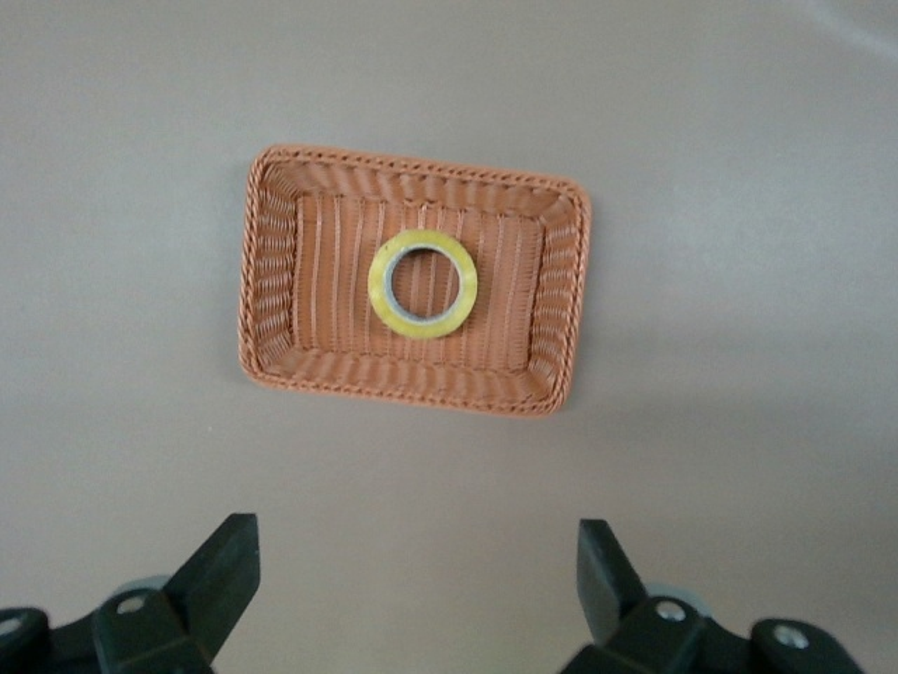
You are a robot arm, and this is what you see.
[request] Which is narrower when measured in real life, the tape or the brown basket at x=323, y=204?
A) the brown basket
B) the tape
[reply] B
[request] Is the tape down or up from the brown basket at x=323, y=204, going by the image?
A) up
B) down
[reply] B
